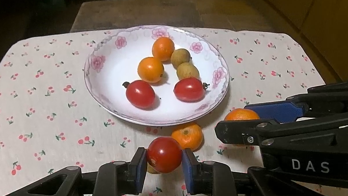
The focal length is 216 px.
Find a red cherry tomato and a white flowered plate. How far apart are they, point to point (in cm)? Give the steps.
Red cherry tomato: pixel (164, 154), depth ≈ 14.5 cm
White flowered plate: pixel (106, 82), depth ≈ 27.2 cm
Gap in the image plane ≈ 9.9 cm
Depth gap = 27.2 - 14.5 = 12.7 cm
Total distance = √(gap in the image plane² + depth gap²) = √(9.9² + 12.7²) = 16.1 cm
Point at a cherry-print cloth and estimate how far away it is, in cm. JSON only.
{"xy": [23, 111], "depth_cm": 24.2}
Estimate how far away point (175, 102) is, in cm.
26.8
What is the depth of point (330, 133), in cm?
8.2
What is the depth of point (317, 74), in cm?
33.9
